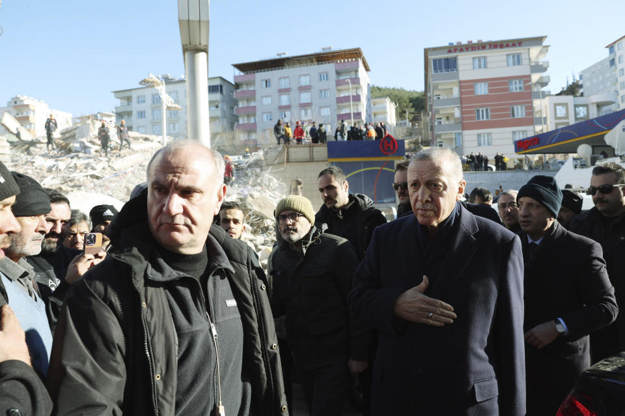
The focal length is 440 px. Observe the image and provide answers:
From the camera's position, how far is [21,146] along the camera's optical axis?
128 feet

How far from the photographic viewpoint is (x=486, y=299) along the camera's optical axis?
2393 mm

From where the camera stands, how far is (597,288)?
3.08m

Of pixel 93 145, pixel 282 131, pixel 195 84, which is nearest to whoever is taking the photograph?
pixel 195 84

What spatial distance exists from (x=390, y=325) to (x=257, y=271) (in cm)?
82

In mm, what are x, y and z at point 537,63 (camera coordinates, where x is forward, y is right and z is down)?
(52969, 27320, -17554)

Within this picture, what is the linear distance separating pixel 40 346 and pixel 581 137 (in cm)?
3829

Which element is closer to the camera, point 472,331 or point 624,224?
point 472,331

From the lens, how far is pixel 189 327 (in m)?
1.78

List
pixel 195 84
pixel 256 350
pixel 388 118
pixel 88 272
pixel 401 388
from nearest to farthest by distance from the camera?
pixel 88 272 < pixel 256 350 < pixel 401 388 < pixel 195 84 < pixel 388 118

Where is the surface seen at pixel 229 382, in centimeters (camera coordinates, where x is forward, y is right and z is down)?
(193, -37, 77)

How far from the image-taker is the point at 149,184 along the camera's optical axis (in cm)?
186

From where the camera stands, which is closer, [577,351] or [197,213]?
[197,213]

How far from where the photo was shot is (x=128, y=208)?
189 cm

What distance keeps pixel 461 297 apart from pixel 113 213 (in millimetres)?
3562

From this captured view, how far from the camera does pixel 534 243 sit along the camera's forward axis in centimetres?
351

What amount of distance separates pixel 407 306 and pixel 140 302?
1418 mm

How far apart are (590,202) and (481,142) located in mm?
48132

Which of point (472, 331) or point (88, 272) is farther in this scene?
point (472, 331)

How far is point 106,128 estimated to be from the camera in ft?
109

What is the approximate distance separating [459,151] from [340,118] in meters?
19.4

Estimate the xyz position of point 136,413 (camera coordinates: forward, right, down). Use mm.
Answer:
(1567, -633, 737)

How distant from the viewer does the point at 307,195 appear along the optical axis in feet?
83.5
